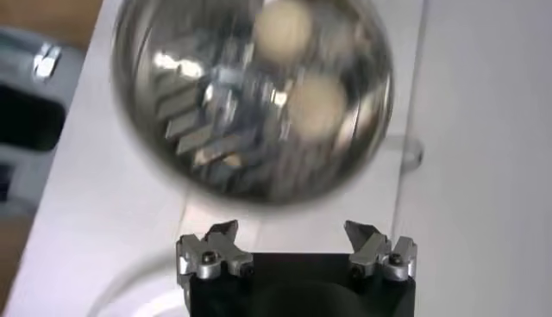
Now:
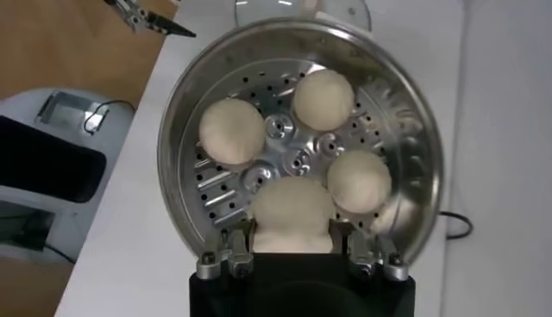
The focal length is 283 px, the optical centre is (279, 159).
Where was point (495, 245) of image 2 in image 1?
[442, 165]
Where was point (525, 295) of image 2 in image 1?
[462, 205]
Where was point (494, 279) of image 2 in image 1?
[439, 194]
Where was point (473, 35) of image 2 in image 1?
out of view
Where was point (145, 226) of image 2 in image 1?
[112, 155]
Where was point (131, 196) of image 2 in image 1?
[95, 127]
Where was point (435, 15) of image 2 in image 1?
out of view
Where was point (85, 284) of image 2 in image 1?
[56, 212]
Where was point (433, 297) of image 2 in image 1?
[387, 214]
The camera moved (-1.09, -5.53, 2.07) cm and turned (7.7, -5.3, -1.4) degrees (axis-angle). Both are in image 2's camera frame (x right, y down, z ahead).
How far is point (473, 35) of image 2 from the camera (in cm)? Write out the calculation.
Match in image 1: out of view, so can't triangulate
Estimated depth ≈ 60.1 cm
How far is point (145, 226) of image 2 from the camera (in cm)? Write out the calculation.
Match in image 1: (112, 155)
Lens distortion: small
Corrected for the turn = (112, 155) rotated by (-7.7, 5.3, 1.4) degrees = (144, 189)
Disparity in y = 189 − 226 = -37 px
Pixels from centre = 189 − 159 = 30 px
Depth = (focal length × move down − pixels from centre × move ahead) / disparity = (283 × (-5.53) − 30 × 2.07) / (-37) = (-1564.99 − 62.1) / (-37) = -1627.09 / (-37) = 44.0 cm
